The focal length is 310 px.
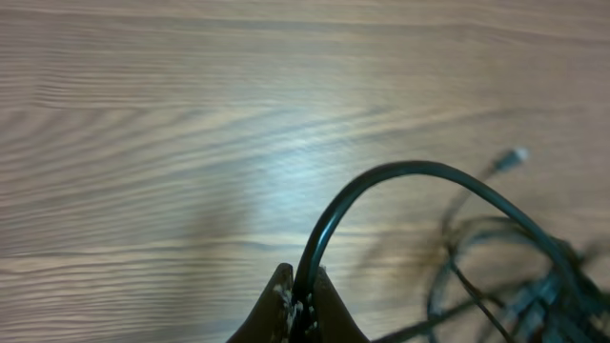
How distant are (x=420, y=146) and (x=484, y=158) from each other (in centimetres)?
7.9

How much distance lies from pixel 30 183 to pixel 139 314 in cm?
14.3

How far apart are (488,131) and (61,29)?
44.1 cm

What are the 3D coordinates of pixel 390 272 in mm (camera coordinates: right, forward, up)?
(84, 308, -100)

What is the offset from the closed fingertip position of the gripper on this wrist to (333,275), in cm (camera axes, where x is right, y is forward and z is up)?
(2.7, 20.1, -6.6)

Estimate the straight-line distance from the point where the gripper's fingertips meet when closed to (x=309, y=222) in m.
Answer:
0.203

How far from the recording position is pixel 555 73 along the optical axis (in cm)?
37.8

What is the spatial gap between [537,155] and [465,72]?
0.423ft

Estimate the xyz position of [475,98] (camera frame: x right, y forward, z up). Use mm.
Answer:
(193, 351, 84)

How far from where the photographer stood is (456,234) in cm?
32.6

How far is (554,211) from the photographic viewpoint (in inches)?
13.93

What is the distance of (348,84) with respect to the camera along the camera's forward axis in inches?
12.70

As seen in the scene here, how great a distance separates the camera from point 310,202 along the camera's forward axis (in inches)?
11.82

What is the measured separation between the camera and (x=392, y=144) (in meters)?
0.325

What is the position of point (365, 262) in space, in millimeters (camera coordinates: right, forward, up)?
(58, 304, -89)

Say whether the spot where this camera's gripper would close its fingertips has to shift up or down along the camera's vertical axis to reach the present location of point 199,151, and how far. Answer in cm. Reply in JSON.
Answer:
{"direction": "up", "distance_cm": 5.3}

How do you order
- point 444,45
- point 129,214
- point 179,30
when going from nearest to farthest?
point 129,214 → point 179,30 → point 444,45

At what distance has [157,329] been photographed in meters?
0.262

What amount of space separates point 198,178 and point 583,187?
1.437 feet

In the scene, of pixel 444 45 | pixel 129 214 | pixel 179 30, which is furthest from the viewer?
pixel 444 45

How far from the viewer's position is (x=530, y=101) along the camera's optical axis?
0.366 metres

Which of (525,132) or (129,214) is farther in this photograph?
(525,132)

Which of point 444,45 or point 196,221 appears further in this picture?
point 444,45

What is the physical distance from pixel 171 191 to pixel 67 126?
0.344 ft

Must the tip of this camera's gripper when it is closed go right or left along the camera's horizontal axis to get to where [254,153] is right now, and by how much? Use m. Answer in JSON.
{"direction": "left", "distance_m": 0.048}

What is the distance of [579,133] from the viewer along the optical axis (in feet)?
1.227

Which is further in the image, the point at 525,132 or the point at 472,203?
the point at 525,132
